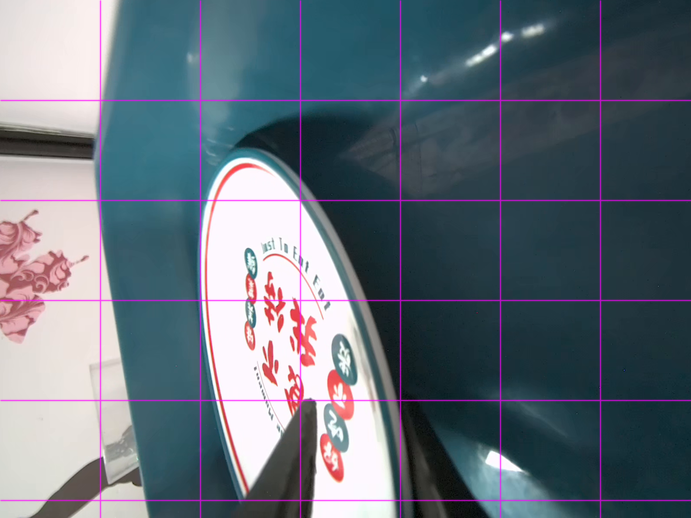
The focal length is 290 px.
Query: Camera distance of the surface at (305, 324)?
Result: Approx. 14.2 centimetres.
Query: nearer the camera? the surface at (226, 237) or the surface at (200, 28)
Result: The surface at (200, 28).
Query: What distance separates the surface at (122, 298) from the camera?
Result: Approx. 20.1 centimetres.
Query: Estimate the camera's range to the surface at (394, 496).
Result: Approx. 7.3 centimetres.
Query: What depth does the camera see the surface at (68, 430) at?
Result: Approx. 49.8 centimetres.
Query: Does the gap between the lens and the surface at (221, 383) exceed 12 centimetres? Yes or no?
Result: Yes.
